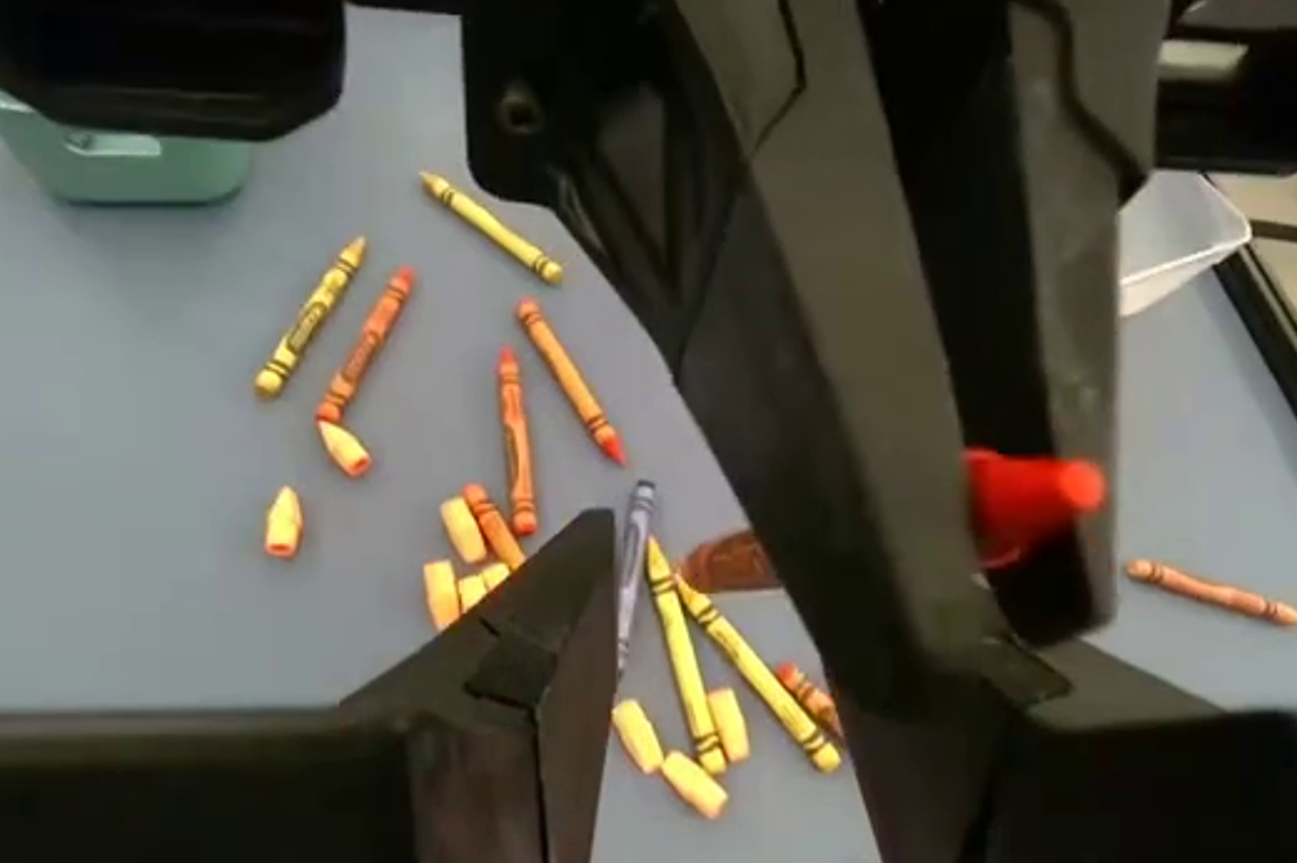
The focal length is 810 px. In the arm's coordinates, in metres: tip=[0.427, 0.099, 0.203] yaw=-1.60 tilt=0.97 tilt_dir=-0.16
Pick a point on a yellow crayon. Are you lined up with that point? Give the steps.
Yellow crayon: pixel (801, 727)
Going straight down, the gripper lands at: (714, 556)
Gap right in the picture ≈ 0.093 m
Gap up in the picture ≈ 0.031 m (measured parallel to the ground, though from here the point appears below the landing spot)
Picture right, in the arm's axes = (cos(yaw), sin(yaw)) = (cos(-1.60), sin(-1.60)) = (-0.029, -1.000)
Picture up, in the arm's axes = (-sin(yaw), cos(yaw)) = (1.000, -0.029)
Move = gap right · picture right + gap up · picture up = 0.093 · (-0.029, -1.000) + 0.031 · (1.000, -0.029) = (0.028, -0.094) m
Target = tip + move = (0.427, 0.099) + (0.028, -0.094) = (0.455, 0.005) m
Length of the move = √(0.028² + (-0.094)²) = 0.098 m
Lined up (within 0.02 m)? 0.098 ≥ 0.02, so no
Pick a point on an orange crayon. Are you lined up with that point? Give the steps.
Orange crayon: pixel (385, 310)
Going straight down, the gripper lands at: (714, 556)
Gap right in the picture ≈ -0.088 m
Gap up in the picture ≈ 0.197 m
Picture right, in the arm's axes = (cos(yaw), sin(yaw)) = (cos(-1.60), sin(-1.60)) = (-0.029, -1.000)
Picture up, in the arm's axes = (-sin(yaw), cos(yaw)) = (1.000, -0.029)
Move = gap right · picture right + gap up · picture up = -0.088 · (-0.029, -1.000) + 0.197 · (1.000, -0.029) = (0.200, 0.082) m
Target = tip + move = (0.427, 0.099) + (0.200, 0.082) = (0.627, 0.181) m
Length of the move = √(0.200² + 0.082²) = 0.216 m
Lined up (within 0.02 m)? 0.216 ≥ 0.02, so no
